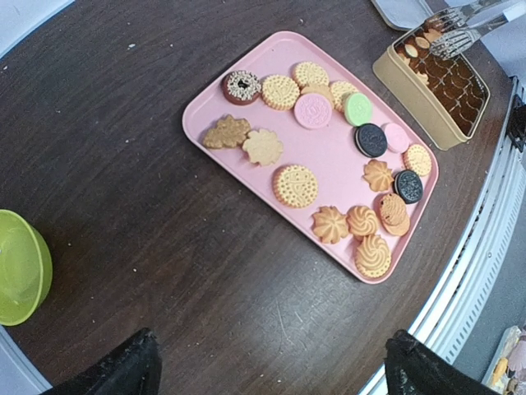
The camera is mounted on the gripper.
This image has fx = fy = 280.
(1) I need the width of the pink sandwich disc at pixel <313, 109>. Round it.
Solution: Around 5cm.
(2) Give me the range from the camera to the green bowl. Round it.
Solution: Around 22cm.
